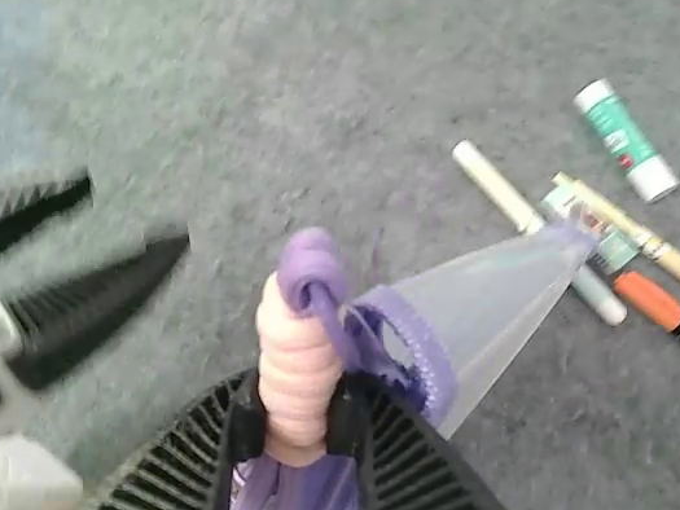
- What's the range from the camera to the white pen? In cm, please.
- Roughly 33.4 centimeters.
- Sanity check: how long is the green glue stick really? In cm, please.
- Maybe 7.5 centimeters.
